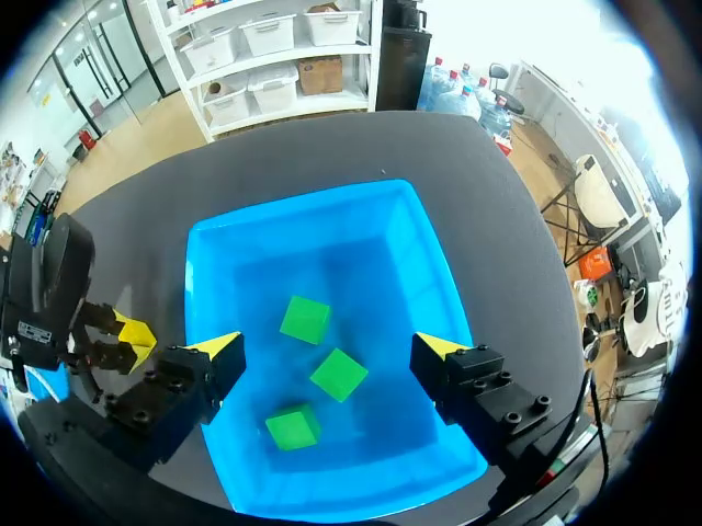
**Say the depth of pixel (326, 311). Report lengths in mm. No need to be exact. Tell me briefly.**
The scene depth at pixel (326, 311) is 160 mm.

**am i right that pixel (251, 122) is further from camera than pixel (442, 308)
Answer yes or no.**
yes

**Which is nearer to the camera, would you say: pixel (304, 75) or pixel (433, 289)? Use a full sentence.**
From the camera's viewpoint, the closer of pixel (304, 75) and pixel (433, 289) is pixel (433, 289).

